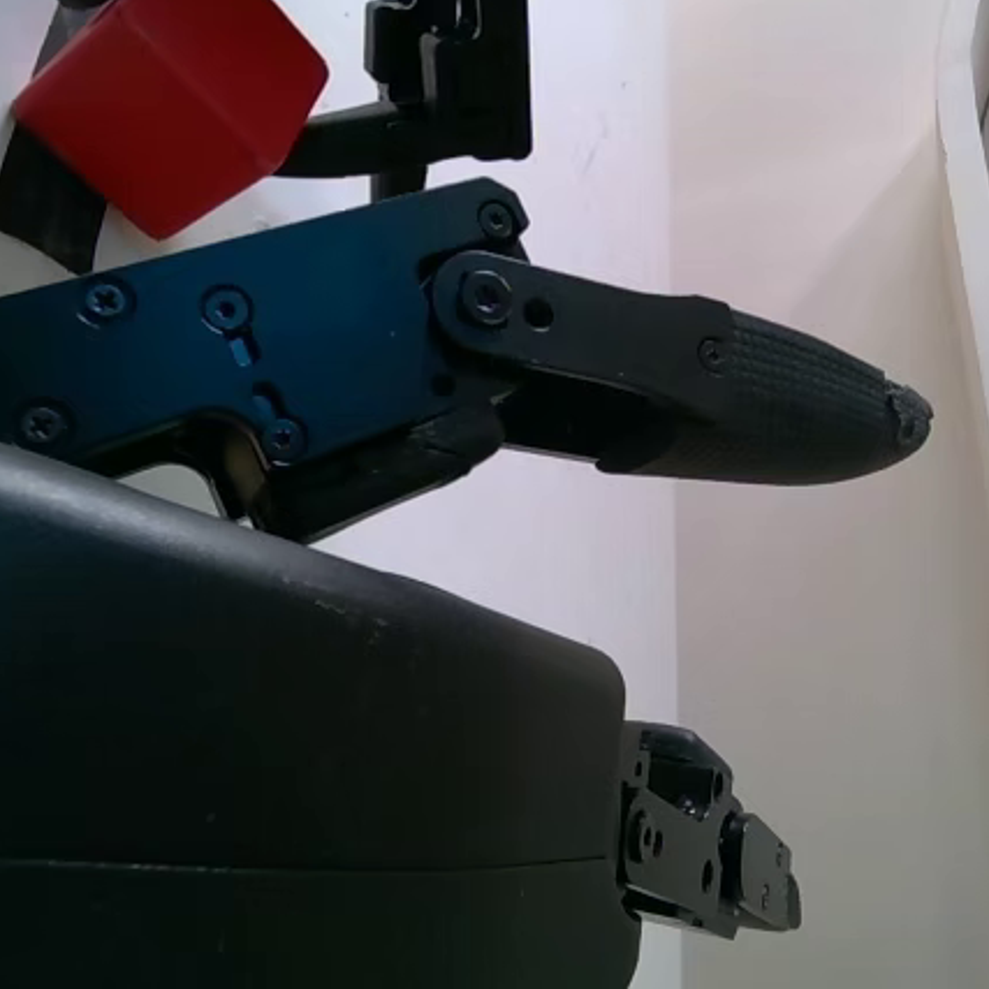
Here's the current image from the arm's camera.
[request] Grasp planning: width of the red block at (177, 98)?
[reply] 6.4 centimeters
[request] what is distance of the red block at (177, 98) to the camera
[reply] 20.8 centimeters
